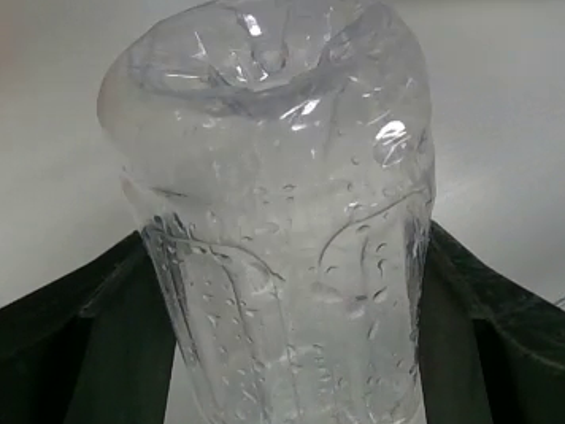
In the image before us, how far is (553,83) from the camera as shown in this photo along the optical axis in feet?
1.173

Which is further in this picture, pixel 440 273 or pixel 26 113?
pixel 26 113

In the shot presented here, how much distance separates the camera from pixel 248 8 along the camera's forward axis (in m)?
0.157

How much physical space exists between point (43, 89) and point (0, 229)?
6.9cm

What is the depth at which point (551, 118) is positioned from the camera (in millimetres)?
363

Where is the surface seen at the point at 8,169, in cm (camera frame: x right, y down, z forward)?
(-12.7, -2.0, 29.5)

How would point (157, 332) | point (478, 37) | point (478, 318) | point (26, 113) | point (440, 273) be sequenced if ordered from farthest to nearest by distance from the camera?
point (478, 37), point (26, 113), point (157, 332), point (440, 273), point (478, 318)

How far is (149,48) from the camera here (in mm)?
156

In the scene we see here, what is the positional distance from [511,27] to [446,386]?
292 mm

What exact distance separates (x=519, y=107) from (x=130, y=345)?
31.0 cm

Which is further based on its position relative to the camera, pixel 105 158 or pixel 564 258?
pixel 564 258

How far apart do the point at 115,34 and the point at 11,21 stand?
0.044 meters

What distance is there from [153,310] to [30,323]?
0.119 feet

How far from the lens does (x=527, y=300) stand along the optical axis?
0.092 meters

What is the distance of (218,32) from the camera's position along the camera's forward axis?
15.6cm

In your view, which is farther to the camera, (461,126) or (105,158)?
(461,126)

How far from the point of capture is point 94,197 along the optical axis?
308mm

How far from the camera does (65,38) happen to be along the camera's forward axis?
0.286 m

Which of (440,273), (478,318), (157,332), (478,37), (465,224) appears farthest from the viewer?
(465,224)

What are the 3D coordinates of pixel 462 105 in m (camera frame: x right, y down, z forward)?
(0.103, -0.061, 0.346)

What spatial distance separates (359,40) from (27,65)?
0.607 feet

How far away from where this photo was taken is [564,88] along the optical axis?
361 mm

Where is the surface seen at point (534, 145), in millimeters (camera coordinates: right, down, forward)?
(152, -40, 365)
